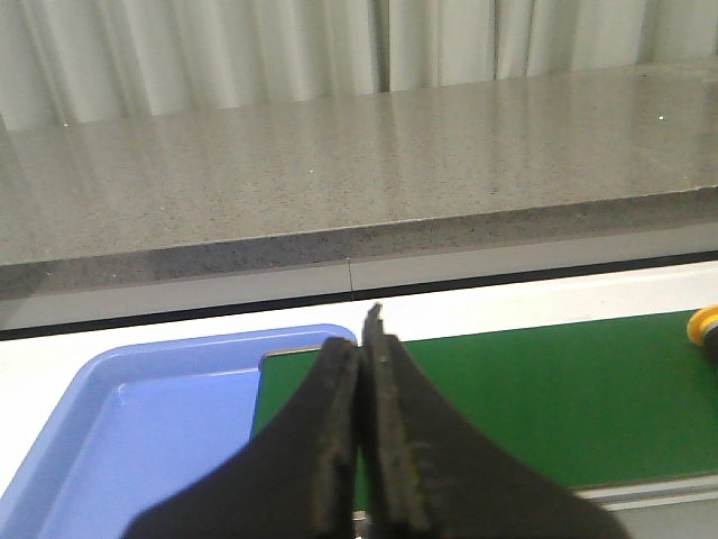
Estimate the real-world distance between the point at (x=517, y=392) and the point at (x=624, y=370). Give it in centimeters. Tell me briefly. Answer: Taking depth into account, the point at (x=517, y=392) and the point at (x=624, y=370) are 8 cm apart.
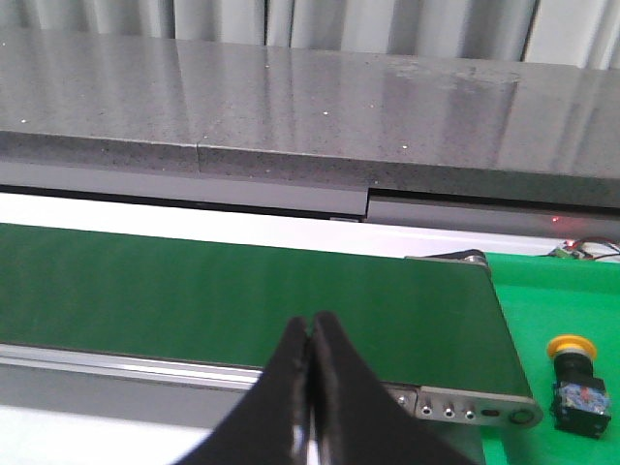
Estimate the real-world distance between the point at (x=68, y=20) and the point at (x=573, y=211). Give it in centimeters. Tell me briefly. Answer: Taking depth into account, the point at (x=68, y=20) and the point at (x=573, y=211) are 104 cm apart.
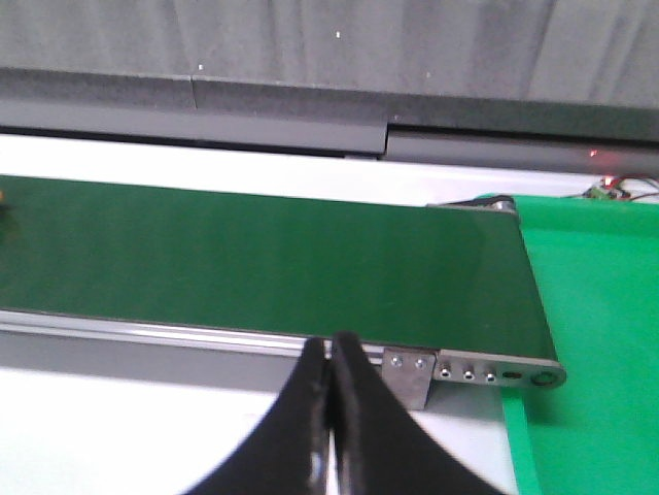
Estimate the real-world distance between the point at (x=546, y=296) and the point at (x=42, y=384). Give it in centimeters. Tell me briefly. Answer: Taking depth into account, the point at (x=546, y=296) and the point at (x=42, y=384) are 40 cm apart.
